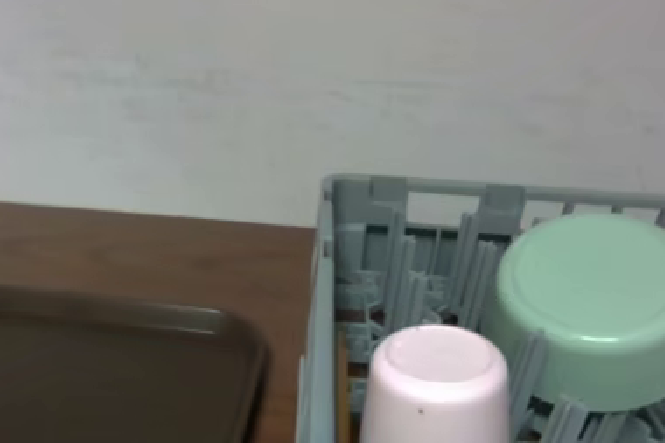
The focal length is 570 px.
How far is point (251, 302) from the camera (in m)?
0.483
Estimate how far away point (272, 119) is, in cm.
56.9
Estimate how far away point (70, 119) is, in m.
0.592
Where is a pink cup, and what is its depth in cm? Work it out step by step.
Pixel: (436, 440)
Endpoints: (361, 441), (510, 441)
Apparent size = 510 - 361 = 149 px
True size: about 6.2 cm
Depth = focal length * true size / apparent size = 570 * 6.2 / 149 = 23.7 cm
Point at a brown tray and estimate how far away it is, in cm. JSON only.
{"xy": [86, 394], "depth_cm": 36.7}
